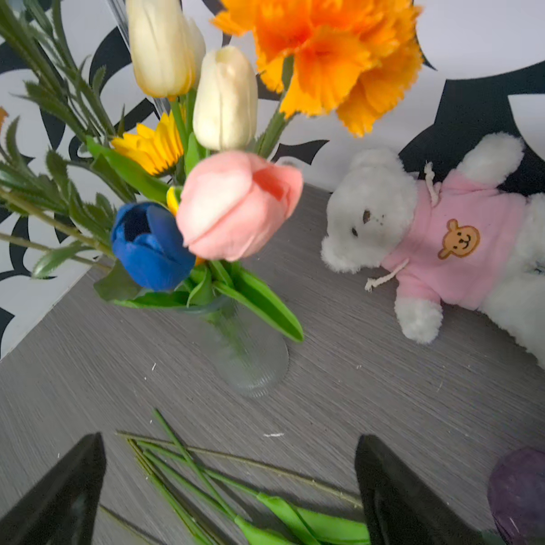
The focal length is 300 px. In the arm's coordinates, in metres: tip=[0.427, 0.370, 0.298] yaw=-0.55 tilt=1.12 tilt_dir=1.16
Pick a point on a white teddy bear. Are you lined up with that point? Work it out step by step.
White teddy bear: at (461, 245)
Spot straight below the gripper: (317, 495)
Offset right in the picture ≈ 0.179 m
Offset up in the picture ≈ 0.196 m
Picture right, in the arm's axes = (cos(yaw), sin(yaw)) = (cos(-0.55), sin(-0.55)) = (0.853, -0.523)
Picture up, in the arm's axes = (-sin(yaw), cos(yaw)) = (0.523, 0.853)
Move = offset right × picture right + offset up × picture up = 0.179 × (0.853, -0.523) + 0.196 × (0.523, 0.853) = (0.255, 0.074) m
Goal = tip + move = (0.427, 0.370) + (0.255, 0.074) = (0.682, 0.444) m
Length of the move = √(0.255² + 0.074²) = 0.266 m
Lined up (within 0.02 m)? 0.266 ≥ 0.02, so no
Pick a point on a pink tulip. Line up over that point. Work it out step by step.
Pink tulip: at (238, 207)
Spot straight below the gripper: (317, 495)
Offset right in the picture ≈ 0.010 m (measured in the arm's xy plane; from this camera angle, the point appears left of the landing spot)
Offset up in the picture ≈ 0.055 m
Picture right, in the arm's axes = (cos(yaw), sin(yaw)) = (cos(-0.55), sin(-0.55)) = (0.853, -0.523)
Picture up, in the arm's axes = (-sin(yaw), cos(yaw)) = (0.523, 0.853)
Move = offset right × picture right + offset up × picture up = 0.010 × (0.853, -0.523) + 0.055 × (0.523, 0.853) = (0.037, 0.042) m
Goal = tip + move = (0.427, 0.370) + (0.037, 0.042) = (0.464, 0.412) m
Length of the move = √(0.037² + 0.042²) = 0.056 m
Lined up already (within 0.02 m)? 0.056 ≥ 0.02, so no
